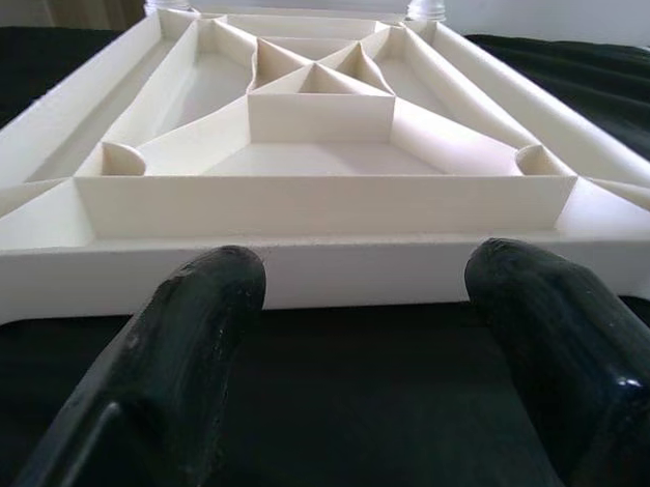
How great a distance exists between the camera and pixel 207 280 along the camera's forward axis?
0.076 m

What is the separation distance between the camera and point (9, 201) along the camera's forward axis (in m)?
0.158

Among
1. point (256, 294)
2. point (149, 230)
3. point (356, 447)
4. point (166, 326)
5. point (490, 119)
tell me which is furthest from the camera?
point (490, 119)

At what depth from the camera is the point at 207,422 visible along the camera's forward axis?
0.066 metres

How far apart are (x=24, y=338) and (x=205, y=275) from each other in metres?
0.112

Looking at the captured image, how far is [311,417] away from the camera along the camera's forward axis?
0.131 metres

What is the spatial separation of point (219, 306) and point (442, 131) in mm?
217

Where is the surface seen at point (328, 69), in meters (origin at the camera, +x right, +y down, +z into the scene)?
(0.002, -0.130, 0.316)

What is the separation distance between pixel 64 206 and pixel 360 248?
0.117 meters

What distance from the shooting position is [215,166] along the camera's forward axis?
249mm

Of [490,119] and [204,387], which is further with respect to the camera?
[490,119]

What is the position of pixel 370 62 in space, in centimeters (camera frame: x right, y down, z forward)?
(3.7, -14.6, 33.9)

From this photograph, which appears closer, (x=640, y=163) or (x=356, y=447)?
(x=356, y=447)

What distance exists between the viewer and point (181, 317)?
65 mm

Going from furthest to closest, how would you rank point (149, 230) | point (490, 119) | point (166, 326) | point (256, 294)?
point (490, 119) > point (149, 230) > point (256, 294) > point (166, 326)

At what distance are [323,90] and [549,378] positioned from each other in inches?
11.65

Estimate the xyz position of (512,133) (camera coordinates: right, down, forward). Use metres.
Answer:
(0.117, -0.069, 0.259)

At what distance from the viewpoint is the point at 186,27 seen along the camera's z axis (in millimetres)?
451

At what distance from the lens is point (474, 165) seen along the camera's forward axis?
23.9 cm

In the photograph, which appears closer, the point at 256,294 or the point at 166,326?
the point at 166,326

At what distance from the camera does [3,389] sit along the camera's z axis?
5.13 inches

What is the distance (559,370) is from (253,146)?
9.57 inches
